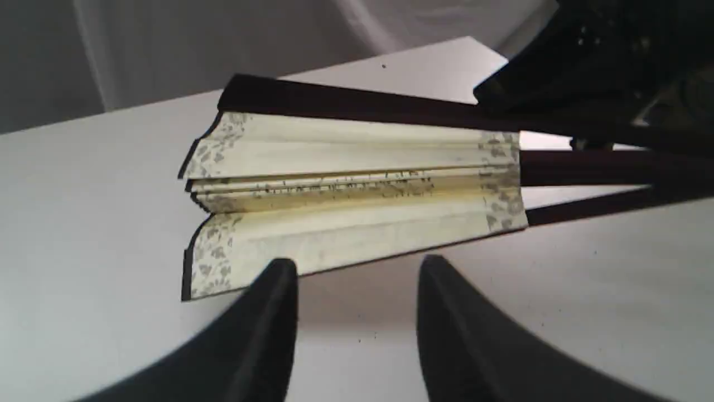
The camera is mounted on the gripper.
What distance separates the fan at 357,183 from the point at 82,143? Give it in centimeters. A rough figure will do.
Around 32cm, point to point.
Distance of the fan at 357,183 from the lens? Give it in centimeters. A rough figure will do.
Looks like 25cm.
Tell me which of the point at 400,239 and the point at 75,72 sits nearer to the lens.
The point at 400,239 is nearer.
